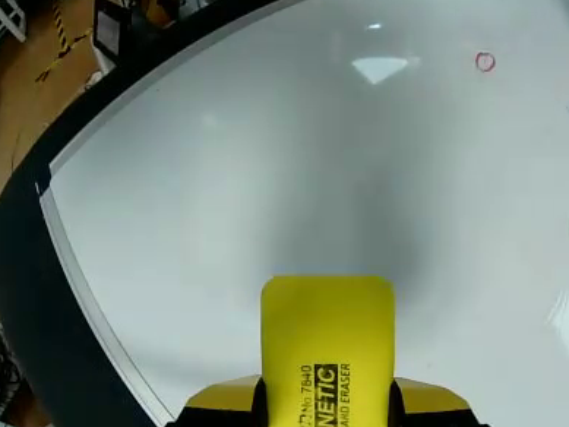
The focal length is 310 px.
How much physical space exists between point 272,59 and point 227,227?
135 mm

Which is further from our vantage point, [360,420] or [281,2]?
[281,2]

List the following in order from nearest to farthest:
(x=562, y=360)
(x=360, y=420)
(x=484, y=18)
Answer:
1. (x=360, y=420)
2. (x=562, y=360)
3. (x=484, y=18)

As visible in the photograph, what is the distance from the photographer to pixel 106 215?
20.4 cm

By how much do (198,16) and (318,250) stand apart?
0.25 meters

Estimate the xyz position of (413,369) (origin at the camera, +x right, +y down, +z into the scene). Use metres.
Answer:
(0.079, 0.097, 0.163)

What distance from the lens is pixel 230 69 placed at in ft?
0.73

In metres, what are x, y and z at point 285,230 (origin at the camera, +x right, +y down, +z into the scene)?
(0.001, 0.010, 0.190)

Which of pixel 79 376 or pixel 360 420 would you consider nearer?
pixel 360 420

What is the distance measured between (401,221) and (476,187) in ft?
0.21

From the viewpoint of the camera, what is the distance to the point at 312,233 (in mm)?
188

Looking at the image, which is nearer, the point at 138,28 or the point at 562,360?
the point at 562,360

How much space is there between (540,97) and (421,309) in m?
0.23

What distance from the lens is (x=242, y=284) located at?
185mm

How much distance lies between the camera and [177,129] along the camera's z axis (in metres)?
0.21

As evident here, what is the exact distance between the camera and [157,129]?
216mm

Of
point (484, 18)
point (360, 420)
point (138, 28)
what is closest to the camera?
point (360, 420)

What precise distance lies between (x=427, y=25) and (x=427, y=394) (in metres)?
0.29

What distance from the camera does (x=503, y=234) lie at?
17.7cm

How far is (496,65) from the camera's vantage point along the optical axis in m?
0.21

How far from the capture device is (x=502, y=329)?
0.531 feet

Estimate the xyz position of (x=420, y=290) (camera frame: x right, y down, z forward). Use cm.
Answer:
(8.4, 4.7, 17.4)

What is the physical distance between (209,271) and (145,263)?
1.90 inches
